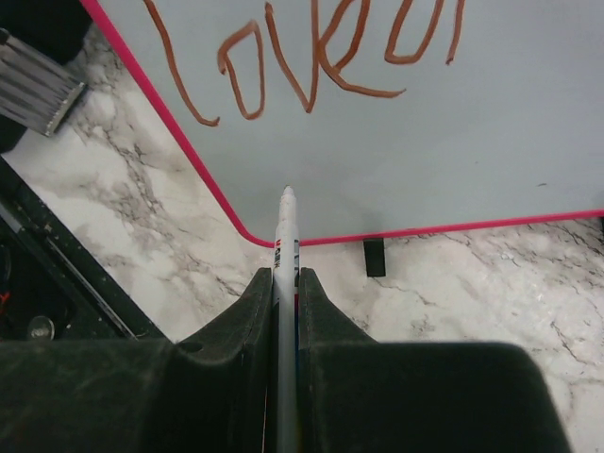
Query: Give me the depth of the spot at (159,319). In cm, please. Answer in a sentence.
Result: The camera sees the spot at (159,319) at a depth of 30.9 centimetres.
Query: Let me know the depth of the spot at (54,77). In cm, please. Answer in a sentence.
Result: Along the camera's viewing axis, the spot at (54,77) is 33.8 centimetres out.
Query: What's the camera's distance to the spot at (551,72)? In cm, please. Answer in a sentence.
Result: The spot at (551,72) sits 15.5 centimetres from the camera.
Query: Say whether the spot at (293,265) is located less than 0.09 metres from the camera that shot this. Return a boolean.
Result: False
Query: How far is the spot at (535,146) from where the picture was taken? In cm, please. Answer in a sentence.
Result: The spot at (535,146) appears at a camera distance of 18.7 centimetres.
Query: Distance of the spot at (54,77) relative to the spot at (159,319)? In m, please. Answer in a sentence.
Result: The straight-line distance between the spot at (159,319) and the spot at (54,77) is 0.243 metres.
